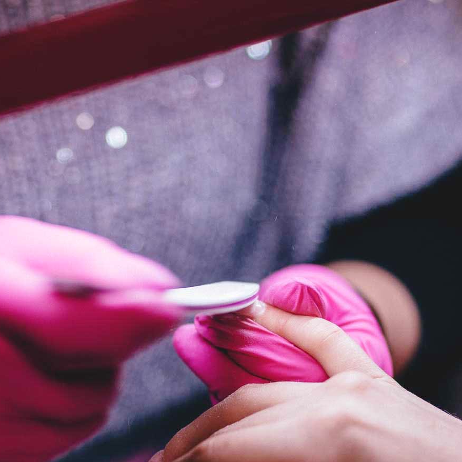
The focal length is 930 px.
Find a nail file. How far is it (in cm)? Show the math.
Location: (184, 295)
Edge pixels: (53, 285), (257, 297)
Size in pixels = √((257 - 53)² + (297 - 285)²) = 204 px
Physical size ≈ 7.0 cm
Depth = focal length × physical size / size in pixels = 930 × 7.0 / 204 = 31.9 cm
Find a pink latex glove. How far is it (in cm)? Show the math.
Location: (269, 351)
Edge pixels: (186, 361), (368, 306)
Size in pixels = √((368 - 186)² + (361 - 306)²) = 190 px
Physical size ≈ 7.3 cm
Depth = focal length × physical size / size in pixels = 930 × 7.3 / 190 = 35.7 cm
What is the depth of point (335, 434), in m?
0.31
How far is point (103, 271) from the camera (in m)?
0.25
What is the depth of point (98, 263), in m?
0.25
